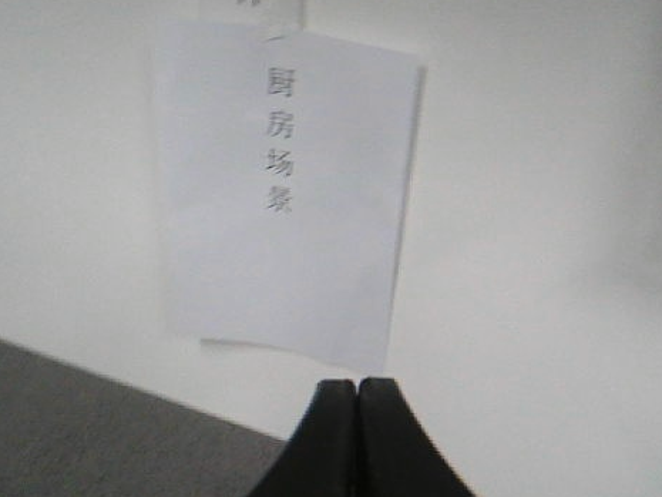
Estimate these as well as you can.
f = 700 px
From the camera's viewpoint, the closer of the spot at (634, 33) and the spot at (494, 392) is the spot at (634, 33).
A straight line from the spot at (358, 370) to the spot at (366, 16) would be 31.2 centimeters long.
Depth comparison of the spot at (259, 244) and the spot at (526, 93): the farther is the spot at (259, 244).
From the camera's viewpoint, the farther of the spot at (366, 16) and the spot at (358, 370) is the spot at (358, 370).
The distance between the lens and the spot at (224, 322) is 67.5 centimeters.
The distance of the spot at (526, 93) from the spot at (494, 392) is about 25.3 centimeters.
